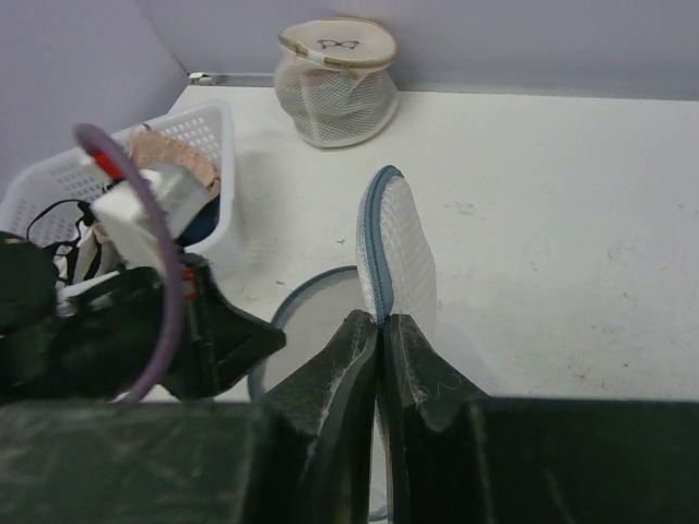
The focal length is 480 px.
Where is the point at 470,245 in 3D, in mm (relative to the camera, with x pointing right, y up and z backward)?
(141, 20, -542)

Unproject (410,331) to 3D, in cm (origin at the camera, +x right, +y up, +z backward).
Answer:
(1.5, -1.7, -11.8)

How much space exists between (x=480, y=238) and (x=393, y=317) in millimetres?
437

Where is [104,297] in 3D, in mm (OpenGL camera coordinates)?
(-144, -21, -291)

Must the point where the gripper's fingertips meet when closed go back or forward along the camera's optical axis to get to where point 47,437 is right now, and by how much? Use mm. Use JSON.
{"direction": "back", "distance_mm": 115}

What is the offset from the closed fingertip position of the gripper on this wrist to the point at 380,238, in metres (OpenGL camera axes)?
(0.001, 0.025, -0.002)

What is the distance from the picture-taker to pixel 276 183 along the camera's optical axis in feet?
2.29

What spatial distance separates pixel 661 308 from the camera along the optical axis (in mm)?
435

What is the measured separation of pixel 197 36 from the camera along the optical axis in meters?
0.85

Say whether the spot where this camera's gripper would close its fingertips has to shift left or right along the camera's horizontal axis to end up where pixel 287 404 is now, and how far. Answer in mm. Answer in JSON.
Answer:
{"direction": "left", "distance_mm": 19}

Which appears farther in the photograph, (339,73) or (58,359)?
(339,73)

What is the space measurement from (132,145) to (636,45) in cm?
65.7

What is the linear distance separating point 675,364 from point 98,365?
0.46 metres

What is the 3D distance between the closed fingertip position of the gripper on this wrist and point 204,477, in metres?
0.12

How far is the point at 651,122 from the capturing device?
0.55 metres

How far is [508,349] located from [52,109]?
29.39 inches

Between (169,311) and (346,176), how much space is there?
1.392 ft

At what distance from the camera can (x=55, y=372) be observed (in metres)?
0.24

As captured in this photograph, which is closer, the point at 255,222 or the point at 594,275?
the point at 594,275

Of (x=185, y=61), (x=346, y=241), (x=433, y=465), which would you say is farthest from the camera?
(x=185, y=61)

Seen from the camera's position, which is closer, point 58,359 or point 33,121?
point 58,359

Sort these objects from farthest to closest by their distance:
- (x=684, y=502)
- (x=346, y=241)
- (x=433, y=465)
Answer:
(x=346, y=241) → (x=433, y=465) → (x=684, y=502)

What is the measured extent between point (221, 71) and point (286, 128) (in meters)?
0.25

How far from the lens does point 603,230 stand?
0.50m

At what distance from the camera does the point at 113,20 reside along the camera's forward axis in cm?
80.8

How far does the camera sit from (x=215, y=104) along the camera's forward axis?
0.66m

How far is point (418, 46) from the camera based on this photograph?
0.68 meters
